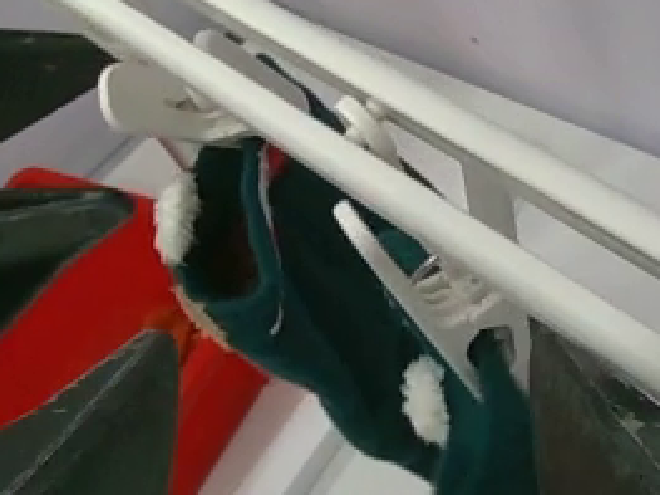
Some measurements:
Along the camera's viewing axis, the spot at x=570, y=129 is 65.9 cm out.
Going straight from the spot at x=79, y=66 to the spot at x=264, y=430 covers 34.9 cm.
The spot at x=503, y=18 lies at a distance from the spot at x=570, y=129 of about 8.8 cm.
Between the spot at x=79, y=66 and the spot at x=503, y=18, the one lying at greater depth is the spot at x=503, y=18.
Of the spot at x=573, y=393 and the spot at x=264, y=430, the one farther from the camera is the spot at x=264, y=430.
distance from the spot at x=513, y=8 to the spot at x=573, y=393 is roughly 54.1 cm
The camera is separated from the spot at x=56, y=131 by 91.8 cm.
